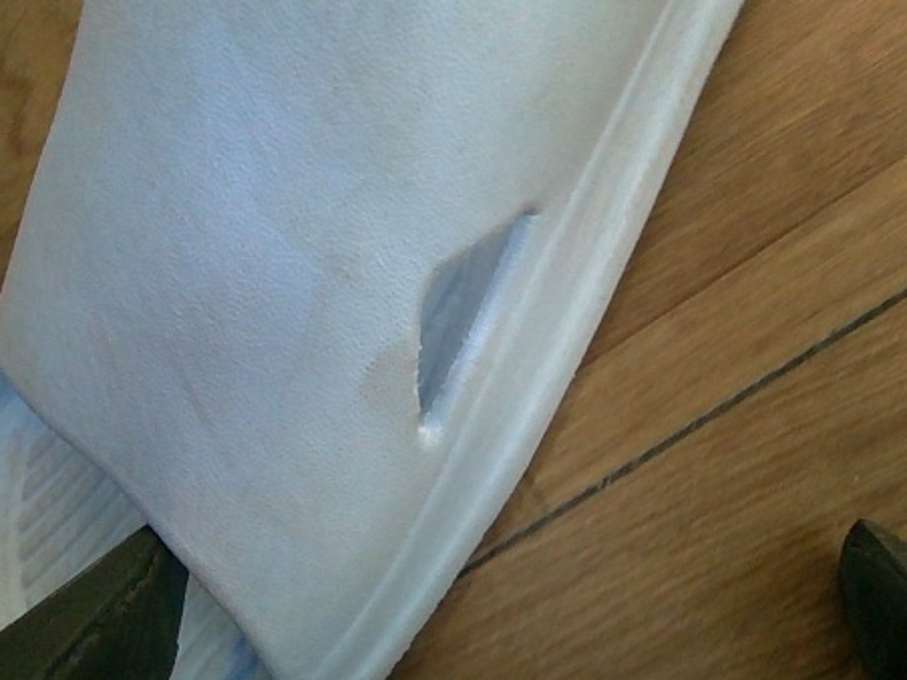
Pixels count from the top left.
- How much should the claw move across and up or down to aim at the pale blue slide sandal near [316, 276]? Reply in plain English.
- Roughly 0.9 inches to the left and 1.3 inches up.
- Forward gap along the gripper's pointing direction between gripper tips and the pale blue slide sandal near [316, 276]? Reply in plain English.
- 0.4 inches.
